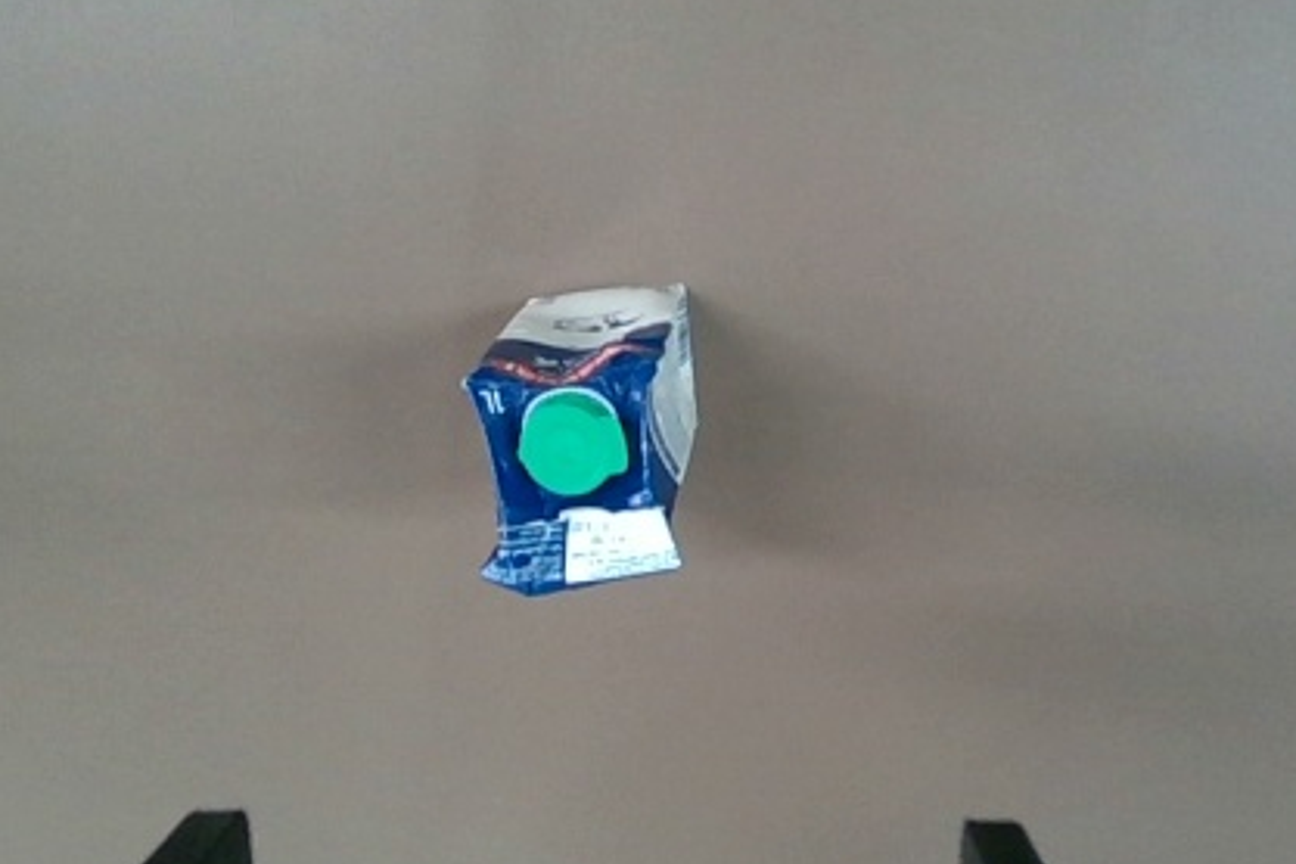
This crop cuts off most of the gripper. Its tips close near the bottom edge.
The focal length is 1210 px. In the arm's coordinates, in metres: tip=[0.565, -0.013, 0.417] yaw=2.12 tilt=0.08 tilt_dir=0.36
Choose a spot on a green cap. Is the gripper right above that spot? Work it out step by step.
Green cap: pixel (576, 445)
Where the gripper would land: (673, 411)
Offset right in the picture ≈ -0.028 m
Offset up in the picture ≈ 0.006 m, after correcting for the viewing angle (in raw pixels, the point is below the landing spot)
Picture right, in the arm's axes = (cos(yaw), sin(yaw)) = (cos(2.12), sin(2.12)) = (-0.522, 0.853)
Picture up, in the arm's axes = (-sin(yaw), cos(yaw)) = (-0.853, -0.522)
Move = offset right · picture right + offset up · picture up = -0.028 · (-0.522, 0.853) + 0.006 · (-0.853, -0.522) = (0.009, -0.027) m
Target = tip + move = (0.565, -0.013) + (0.009, -0.027) = (0.574, -0.040) m
Length of the move = √(0.009² + (-0.027)²) = 0.028 m
Lined up (within 0.02 m)? 0.028 ≥ 0.02, so no
